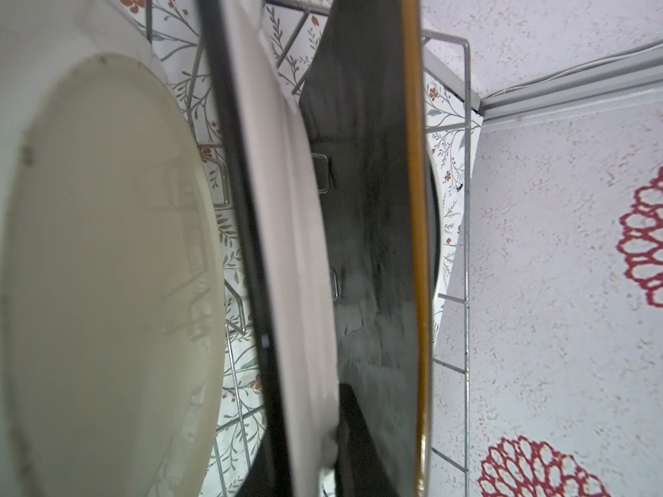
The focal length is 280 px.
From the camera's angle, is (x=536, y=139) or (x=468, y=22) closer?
(x=468, y=22)

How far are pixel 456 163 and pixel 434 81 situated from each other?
117 millimetres

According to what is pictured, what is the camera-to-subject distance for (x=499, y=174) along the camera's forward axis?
48.1cm

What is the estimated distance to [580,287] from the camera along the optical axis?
384mm

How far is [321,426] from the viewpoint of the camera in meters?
0.069

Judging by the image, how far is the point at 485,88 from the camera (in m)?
0.464

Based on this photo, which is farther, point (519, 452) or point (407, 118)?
point (519, 452)

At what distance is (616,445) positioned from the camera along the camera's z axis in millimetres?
341

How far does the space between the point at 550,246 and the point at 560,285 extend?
0.172 feet

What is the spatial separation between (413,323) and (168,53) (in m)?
0.254

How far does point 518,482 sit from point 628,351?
0.723ft

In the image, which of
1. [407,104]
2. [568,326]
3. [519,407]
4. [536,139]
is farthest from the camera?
[536,139]

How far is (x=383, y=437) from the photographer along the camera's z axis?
0.109m

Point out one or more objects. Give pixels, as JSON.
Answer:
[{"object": "glossy black plate", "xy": [375, 215]}, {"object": "thin round white plate", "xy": [284, 206]}]

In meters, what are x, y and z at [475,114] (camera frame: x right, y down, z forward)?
(0.223, -0.195, 0.441)

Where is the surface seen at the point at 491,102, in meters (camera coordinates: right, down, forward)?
(0.266, -0.229, 0.475)

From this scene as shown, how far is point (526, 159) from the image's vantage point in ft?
1.485

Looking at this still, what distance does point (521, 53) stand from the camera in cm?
38.4
